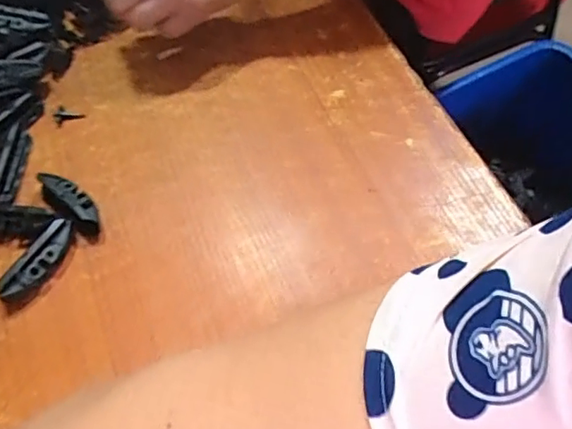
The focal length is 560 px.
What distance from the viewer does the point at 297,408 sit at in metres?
0.190

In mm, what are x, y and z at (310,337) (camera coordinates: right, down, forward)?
(9, 46, 210)

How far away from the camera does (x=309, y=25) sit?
0.526 metres

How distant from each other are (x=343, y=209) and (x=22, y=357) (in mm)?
252

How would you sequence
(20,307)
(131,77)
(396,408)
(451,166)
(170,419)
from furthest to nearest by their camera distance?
(131,77), (451,166), (20,307), (170,419), (396,408)

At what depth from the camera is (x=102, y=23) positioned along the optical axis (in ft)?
1.735

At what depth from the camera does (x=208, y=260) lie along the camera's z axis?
1.353 ft

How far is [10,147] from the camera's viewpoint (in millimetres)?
448

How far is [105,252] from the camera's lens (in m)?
0.419

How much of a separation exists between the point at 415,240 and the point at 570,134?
727mm

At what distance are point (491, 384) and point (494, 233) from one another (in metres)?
0.260

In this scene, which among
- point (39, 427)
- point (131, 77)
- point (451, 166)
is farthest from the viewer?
point (131, 77)

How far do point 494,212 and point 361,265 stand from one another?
10.8 centimetres

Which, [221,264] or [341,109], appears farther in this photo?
[341,109]

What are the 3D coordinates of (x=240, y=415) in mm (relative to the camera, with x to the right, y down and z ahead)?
(-16, 71, 197)

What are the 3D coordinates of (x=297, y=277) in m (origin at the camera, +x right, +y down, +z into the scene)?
(0.009, 0.045, 0.402)

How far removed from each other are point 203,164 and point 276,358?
0.275 meters

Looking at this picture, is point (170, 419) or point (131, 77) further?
point (131, 77)

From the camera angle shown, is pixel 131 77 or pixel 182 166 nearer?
pixel 182 166

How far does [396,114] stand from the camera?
474 millimetres

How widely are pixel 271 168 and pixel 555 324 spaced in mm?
309

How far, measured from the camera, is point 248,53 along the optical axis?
1.722 ft

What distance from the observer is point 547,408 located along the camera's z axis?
16.7 cm
